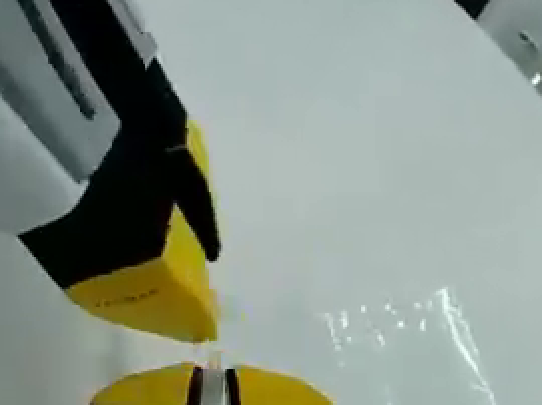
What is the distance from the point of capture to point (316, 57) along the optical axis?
15.84 inches

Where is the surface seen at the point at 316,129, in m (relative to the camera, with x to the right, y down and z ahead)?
(0.036, -0.056, 0.325)

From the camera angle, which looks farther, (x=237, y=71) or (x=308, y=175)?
(x=237, y=71)

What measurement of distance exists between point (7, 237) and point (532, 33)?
2.639m

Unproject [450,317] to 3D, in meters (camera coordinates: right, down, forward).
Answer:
(0.127, 0.082, 0.271)

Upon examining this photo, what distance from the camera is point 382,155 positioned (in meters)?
0.348

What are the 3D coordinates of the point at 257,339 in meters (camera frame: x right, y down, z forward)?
(-0.005, 0.067, 0.198)

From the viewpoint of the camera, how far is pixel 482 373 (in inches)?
10.06

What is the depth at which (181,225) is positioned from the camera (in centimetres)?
9.8

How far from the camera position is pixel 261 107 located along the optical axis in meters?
0.309

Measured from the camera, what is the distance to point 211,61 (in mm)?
316

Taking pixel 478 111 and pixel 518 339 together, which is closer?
pixel 518 339

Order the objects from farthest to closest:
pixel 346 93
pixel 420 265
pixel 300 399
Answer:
pixel 346 93 → pixel 420 265 → pixel 300 399

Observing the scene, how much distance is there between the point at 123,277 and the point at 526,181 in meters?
0.559

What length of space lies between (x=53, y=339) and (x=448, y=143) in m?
0.411

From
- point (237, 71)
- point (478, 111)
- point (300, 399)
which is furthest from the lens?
point (478, 111)

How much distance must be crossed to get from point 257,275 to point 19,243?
0.392ft

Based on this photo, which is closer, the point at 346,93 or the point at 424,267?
the point at 424,267

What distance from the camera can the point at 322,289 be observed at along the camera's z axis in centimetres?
23.5

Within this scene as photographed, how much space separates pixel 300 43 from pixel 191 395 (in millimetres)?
378

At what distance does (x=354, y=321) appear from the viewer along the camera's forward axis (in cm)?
23.2

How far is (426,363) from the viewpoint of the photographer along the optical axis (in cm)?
23.8

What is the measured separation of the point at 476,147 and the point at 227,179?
0.351m
